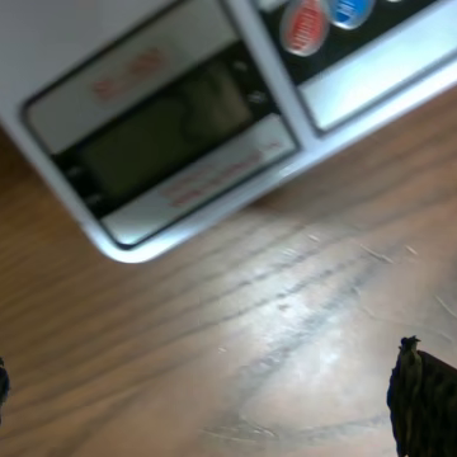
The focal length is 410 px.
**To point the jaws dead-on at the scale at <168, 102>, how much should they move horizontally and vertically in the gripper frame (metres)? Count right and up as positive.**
[-0.009, 0.052]

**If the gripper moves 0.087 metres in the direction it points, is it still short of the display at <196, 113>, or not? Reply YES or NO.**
NO

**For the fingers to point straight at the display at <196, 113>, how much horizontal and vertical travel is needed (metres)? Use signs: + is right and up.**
[-0.001, 0.049]

